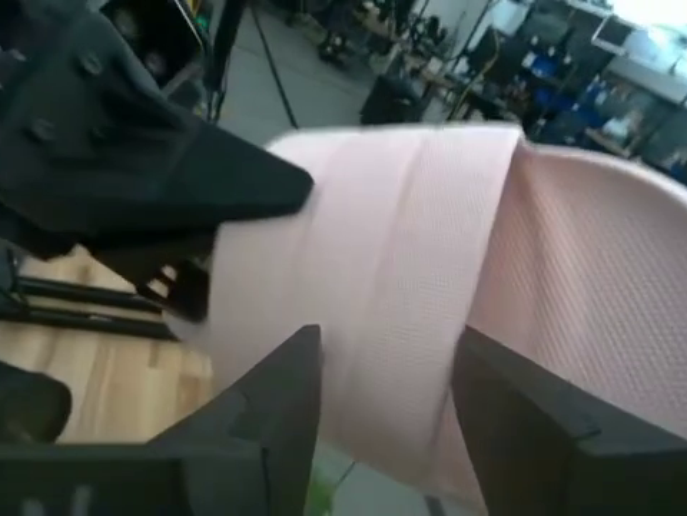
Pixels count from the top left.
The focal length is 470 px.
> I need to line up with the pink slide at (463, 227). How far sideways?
14 millimeters right
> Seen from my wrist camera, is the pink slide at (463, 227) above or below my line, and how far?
28 millimeters up
